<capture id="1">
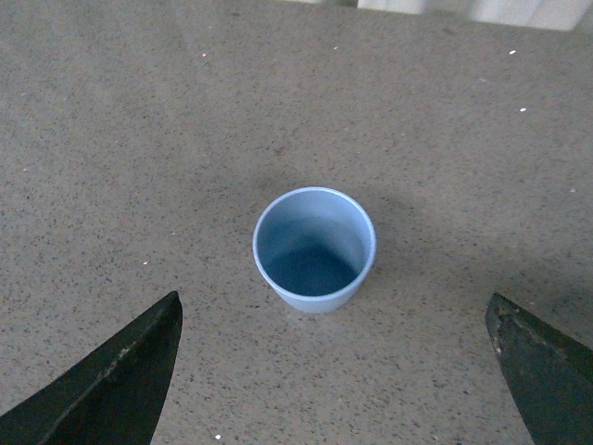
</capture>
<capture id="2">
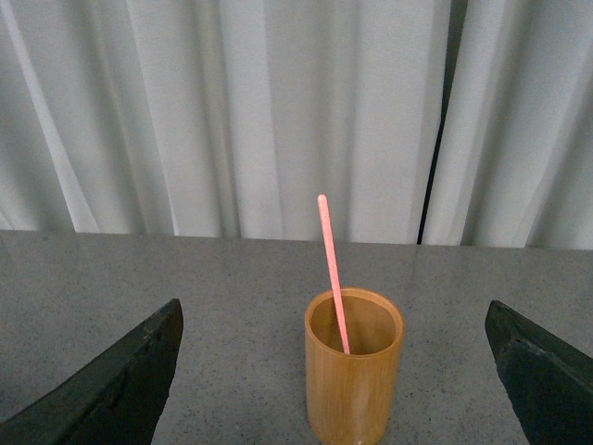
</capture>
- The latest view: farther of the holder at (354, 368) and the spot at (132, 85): The spot at (132, 85).
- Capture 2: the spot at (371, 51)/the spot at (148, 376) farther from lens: The spot at (371, 51).
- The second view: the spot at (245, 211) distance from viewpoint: 65.0 cm.
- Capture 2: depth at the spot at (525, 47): 50.6 cm.
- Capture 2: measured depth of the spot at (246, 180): 61.5 cm.
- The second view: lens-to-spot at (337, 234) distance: 67.5 cm.
